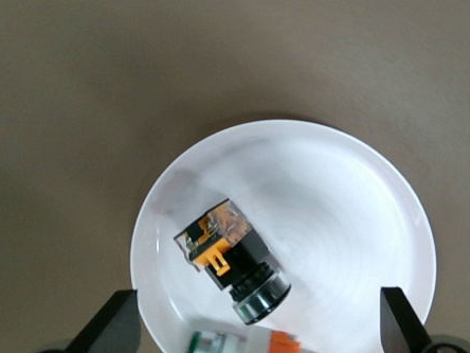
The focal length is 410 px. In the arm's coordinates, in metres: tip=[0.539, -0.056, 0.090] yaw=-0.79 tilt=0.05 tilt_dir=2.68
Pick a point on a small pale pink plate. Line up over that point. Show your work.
Small pale pink plate: at (347, 208)
Where the gripper would land: (274, 220)
Error right in the image: about 0.045 m
Error up in the image: about 0.009 m
Image right, in the arm's axes = (cos(yaw), sin(yaw)) = (cos(-0.79), sin(-0.79)) = (0.704, -0.710)
Image up, in the arm's axes = (-sin(yaw), cos(yaw)) = (0.710, 0.704)
Move = error right * image right + error up * image up = 0.045 * (0.704, -0.710) + 0.009 * (0.710, 0.704) = (0.038, -0.026) m
New position = tip + move = (0.539, -0.056) + (0.038, -0.026) = (0.577, -0.082) m
Length of the move = sqrt(0.038^2 + (-0.026)^2) = 0.046 m
Already lined up (within 0.02 m)? 0.046 >= 0.02, so no
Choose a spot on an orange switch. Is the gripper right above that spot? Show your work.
Orange switch: at (231, 261)
Where the gripper would land: (274, 220)
Error right in the image: about -0.022 m
Error up in the image: about -0.012 m
Image right, in the arm's axes = (cos(yaw), sin(yaw)) = (cos(-0.79), sin(-0.79)) = (0.704, -0.710)
Image up, in the arm's axes = (-sin(yaw), cos(yaw)) = (0.710, 0.704)
Move = error right * image right + error up * image up = -0.022 * (0.704, -0.710) + (-0.012) * (0.710, 0.704) = (-0.024, 0.007) m
New position = tip + move = (0.539, -0.056) + (-0.024, 0.007) = (0.515, -0.049) m
Length of the move = sqrt((-0.024)^2 + 0.007^2) = 0.025 m
Lined up (within 0.02 m)? 0.025 >= 0.02, so no
